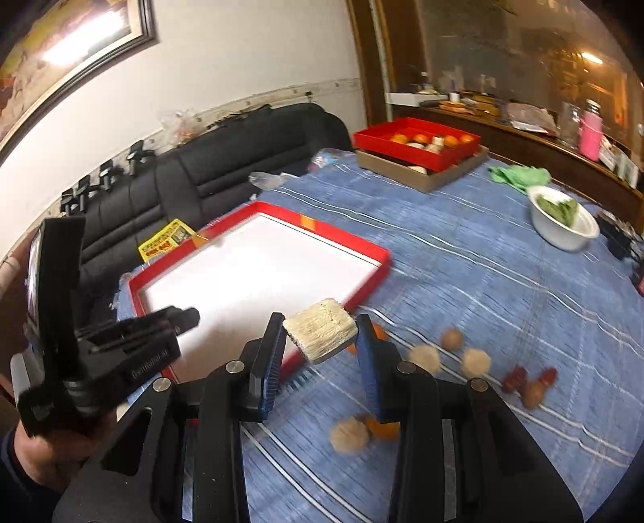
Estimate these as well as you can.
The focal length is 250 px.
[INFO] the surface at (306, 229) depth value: 36.1 cm
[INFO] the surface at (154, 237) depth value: 93.9 cm
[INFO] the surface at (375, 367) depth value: 7.7 cm
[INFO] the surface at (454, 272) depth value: 26.4 cm
